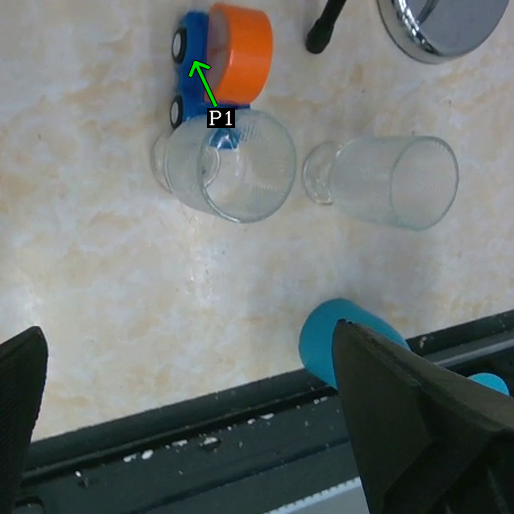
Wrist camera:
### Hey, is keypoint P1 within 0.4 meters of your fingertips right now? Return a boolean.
true

